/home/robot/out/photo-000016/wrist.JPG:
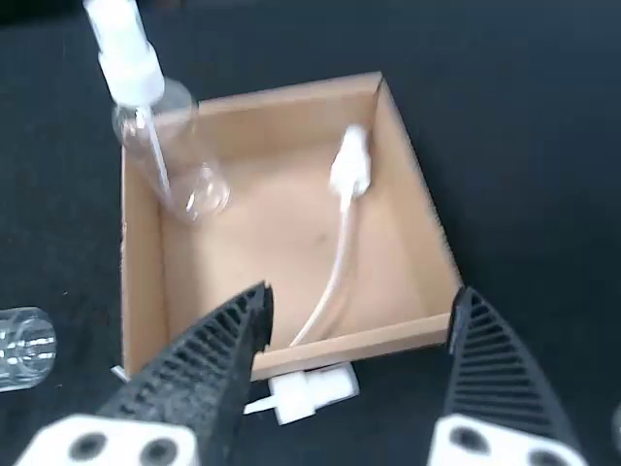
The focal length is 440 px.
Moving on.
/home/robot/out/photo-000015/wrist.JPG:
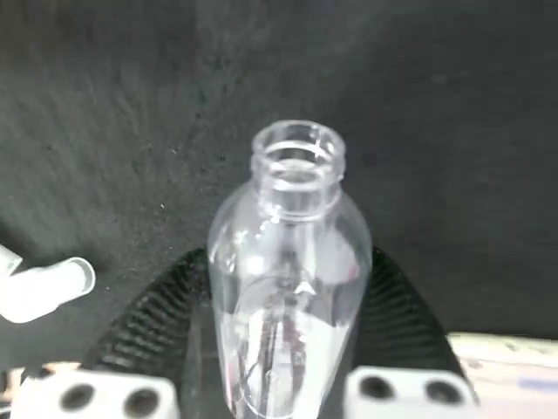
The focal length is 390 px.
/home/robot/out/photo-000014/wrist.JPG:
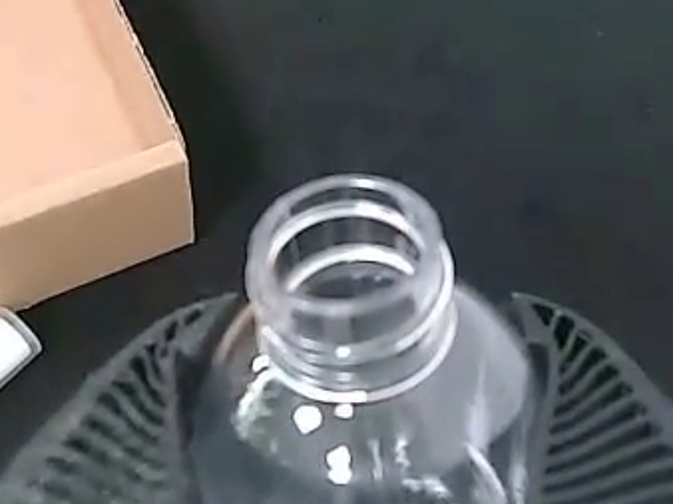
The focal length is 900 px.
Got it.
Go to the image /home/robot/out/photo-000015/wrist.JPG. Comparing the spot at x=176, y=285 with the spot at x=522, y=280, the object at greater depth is the spot at x=522, y=280.
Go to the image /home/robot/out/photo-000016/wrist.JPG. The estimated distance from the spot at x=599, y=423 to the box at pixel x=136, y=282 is 24.2 cm.
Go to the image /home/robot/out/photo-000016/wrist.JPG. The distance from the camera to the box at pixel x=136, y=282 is 21.7 cm.
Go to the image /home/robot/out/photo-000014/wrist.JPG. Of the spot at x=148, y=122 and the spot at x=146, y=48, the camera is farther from the spot at x=146, y=48.
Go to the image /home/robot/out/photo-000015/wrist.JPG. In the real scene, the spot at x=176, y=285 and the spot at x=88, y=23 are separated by 8.4 cm, point to point.
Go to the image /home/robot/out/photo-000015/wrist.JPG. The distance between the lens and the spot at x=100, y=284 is 19.3 cm.
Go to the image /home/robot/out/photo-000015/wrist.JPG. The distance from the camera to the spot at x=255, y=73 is 12.1 cm.
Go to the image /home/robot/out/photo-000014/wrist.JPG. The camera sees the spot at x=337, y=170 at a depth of 29.6 cm.
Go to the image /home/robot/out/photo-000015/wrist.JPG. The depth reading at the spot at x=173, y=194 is 15.4 cm.
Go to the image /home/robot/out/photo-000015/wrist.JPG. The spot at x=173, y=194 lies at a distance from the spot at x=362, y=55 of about 8.5 cm.
